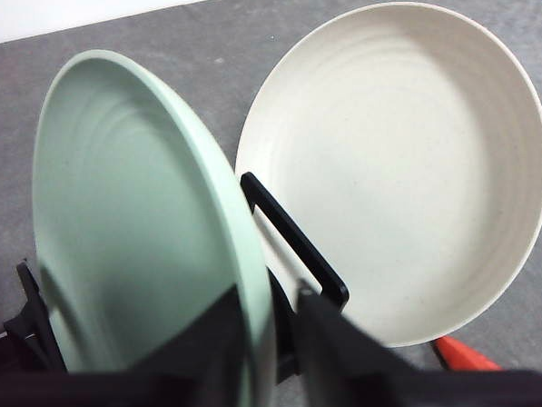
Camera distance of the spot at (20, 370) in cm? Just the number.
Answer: 25.5
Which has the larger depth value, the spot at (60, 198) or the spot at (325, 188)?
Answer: spot at (325, 188)
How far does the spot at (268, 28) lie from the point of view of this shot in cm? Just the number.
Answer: 56.1
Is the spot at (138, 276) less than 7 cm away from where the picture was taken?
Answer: No.
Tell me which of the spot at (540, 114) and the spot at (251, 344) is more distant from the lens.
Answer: spot at (540, 114)
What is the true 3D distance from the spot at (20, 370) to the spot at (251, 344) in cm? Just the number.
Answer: 22.2
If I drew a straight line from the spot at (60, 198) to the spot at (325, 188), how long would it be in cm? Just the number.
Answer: 16.6
